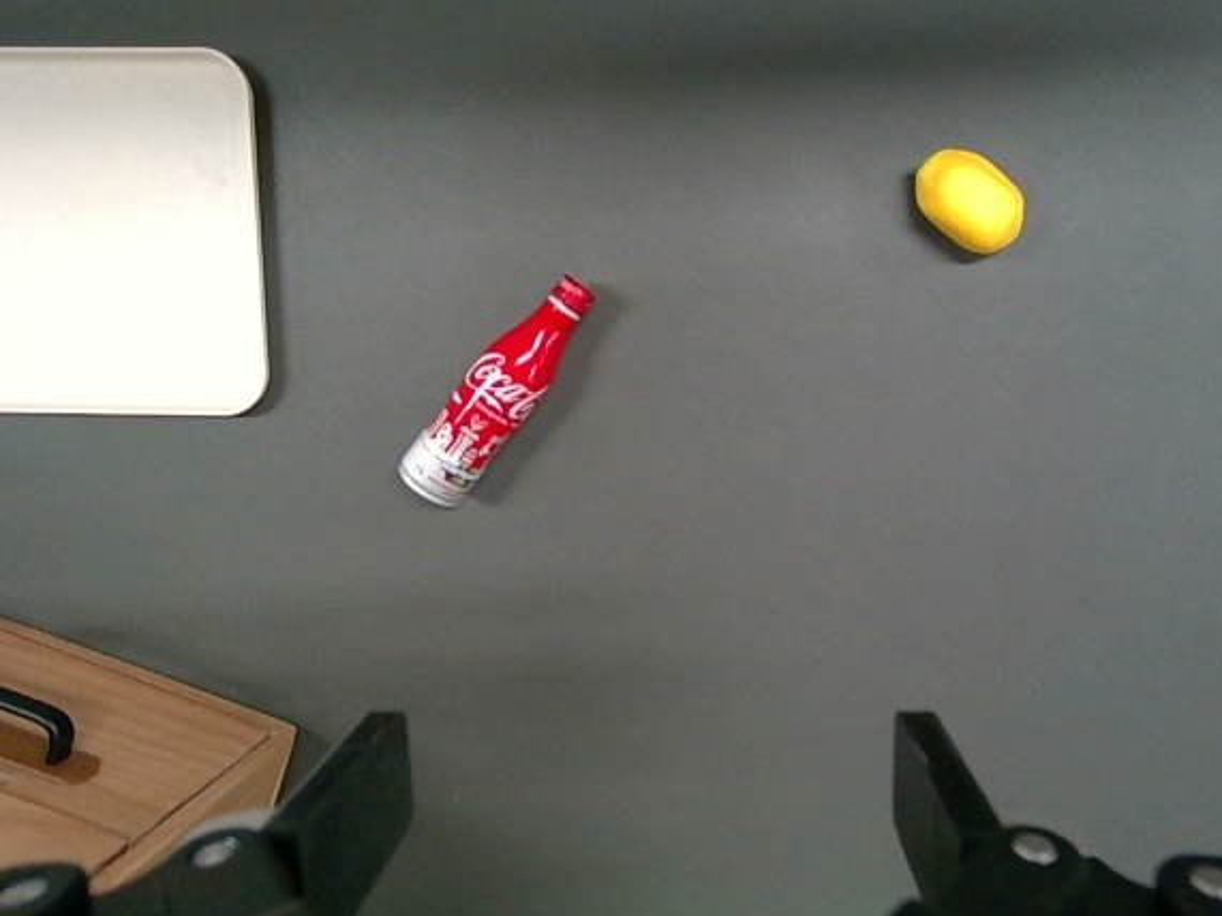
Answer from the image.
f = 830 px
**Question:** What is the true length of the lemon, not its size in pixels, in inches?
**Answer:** 3 inches

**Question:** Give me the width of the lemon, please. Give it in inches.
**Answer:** 2 inches

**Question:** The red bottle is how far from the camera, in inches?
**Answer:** 23 inches

